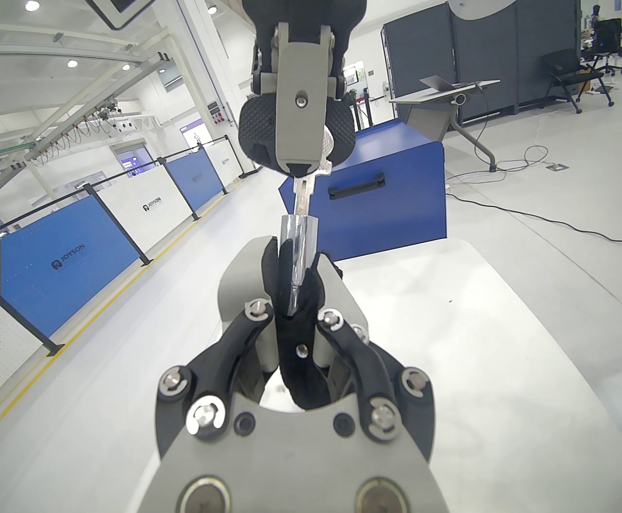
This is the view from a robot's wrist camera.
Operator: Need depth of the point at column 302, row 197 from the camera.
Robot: Approx. 12.2 cm
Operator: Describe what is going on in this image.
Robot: Two robot grippers face each other over a white surface, with a thin, shiny metal object held between them. A blue box with a black handle sits just behind them. In the background are blue and white barrier panels on the left, and a desk with a laptop, dark partitions and chairs on the right.
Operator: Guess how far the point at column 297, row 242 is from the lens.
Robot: Approx. 11.6 cm
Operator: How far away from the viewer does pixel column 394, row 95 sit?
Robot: Approx. 329.0 cm
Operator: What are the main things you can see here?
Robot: Two robot grippers, a thin metal object, a blue box with a black handle, barrier panels, a desk with a laptop, chairs, cables
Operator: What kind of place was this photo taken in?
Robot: A bright, white indoor lab or workshop
